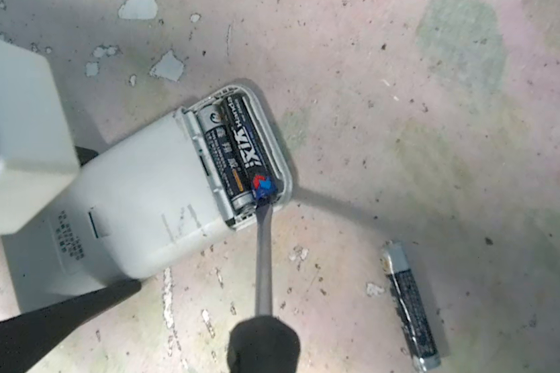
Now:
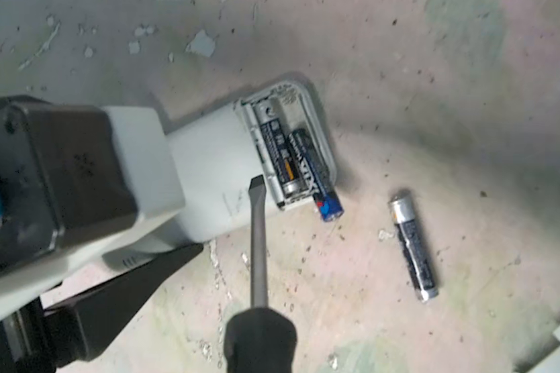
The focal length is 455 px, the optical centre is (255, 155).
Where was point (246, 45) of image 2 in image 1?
[217, 69]
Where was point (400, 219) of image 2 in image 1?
[392, 269]
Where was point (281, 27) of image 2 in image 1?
[257, 50]
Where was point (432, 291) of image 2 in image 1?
[433, 360]
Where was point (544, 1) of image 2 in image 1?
[547, 27]
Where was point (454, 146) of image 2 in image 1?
[453, 185]
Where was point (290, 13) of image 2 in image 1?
[268, 35]
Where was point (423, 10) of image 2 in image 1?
[415, 34]
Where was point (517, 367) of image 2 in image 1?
out of view
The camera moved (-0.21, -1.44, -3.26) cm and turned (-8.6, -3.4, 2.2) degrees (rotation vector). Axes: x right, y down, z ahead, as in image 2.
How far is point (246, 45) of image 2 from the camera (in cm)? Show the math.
Match in image 1: (217, 69)
Lens distortion: small, but non-square pixels can throw off triangulation
Estimated depth ≈ 23.3 cm
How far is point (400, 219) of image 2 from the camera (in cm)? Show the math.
Match in image 1: (392, 269)
Lens distortion: small, but non-square pixels can throw off triangulation
Estimated depth ≈ 20.0 cm
